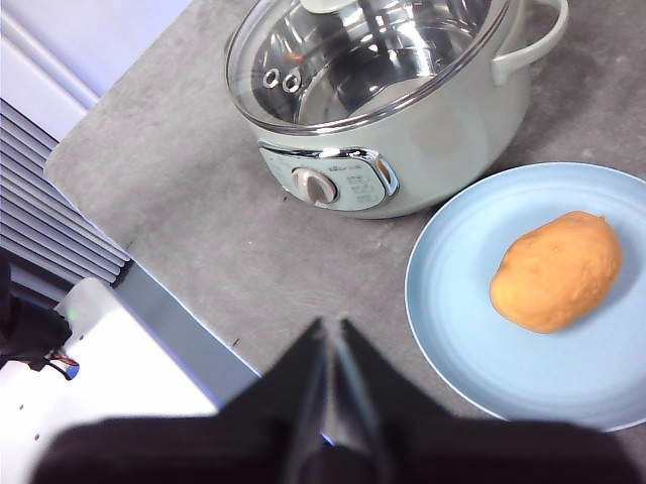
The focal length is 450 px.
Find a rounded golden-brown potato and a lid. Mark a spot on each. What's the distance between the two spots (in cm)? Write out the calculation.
Rounded golden-brown potato: pixel (555, 274), depth ≈ 28.4 cm
Lid: pixel (308, 73), depth ≈ 46.2 cm
Difference across the image ≈ 25.1 cm
Depth difference = 46.2 - 28.4 = 17.8 cm
Total distance = sqrt(difference across the image^2 + depth difference^2) = sqrt(25.1^2 + 17.8^2) = 30.8 cm
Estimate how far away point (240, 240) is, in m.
0.487
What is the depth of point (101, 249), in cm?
159.2
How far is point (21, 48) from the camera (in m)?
1.193
